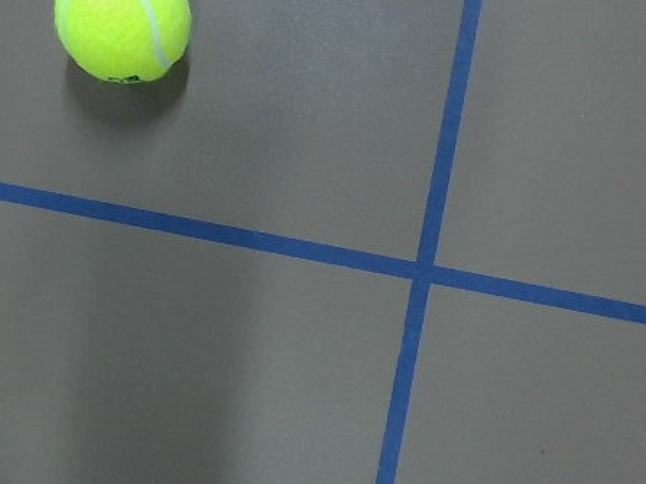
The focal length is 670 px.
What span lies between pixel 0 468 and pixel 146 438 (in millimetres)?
83

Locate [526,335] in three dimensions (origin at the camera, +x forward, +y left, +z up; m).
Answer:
(0.384, -0.113, -0.052)

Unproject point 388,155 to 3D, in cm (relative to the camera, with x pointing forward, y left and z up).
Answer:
(38.1, -3.7, 4.9)

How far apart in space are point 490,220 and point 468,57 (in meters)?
0.094

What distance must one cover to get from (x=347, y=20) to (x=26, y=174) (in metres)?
0.203

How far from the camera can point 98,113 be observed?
371mm

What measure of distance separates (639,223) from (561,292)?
0.059 meters

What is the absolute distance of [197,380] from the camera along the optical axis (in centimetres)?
37.2

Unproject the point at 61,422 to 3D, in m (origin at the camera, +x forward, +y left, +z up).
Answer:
(0.367, 0.146, -0.101)

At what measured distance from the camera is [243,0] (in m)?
0.377

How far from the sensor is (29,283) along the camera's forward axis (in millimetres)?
367

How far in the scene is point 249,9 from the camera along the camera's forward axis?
1.237 ft

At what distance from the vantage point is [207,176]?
0.374 m

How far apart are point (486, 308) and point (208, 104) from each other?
19.4 centimetres

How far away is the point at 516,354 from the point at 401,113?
0.492 ft

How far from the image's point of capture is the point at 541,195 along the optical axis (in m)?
0.385

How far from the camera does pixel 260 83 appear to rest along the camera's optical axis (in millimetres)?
377

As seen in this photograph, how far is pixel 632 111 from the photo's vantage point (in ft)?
1.277
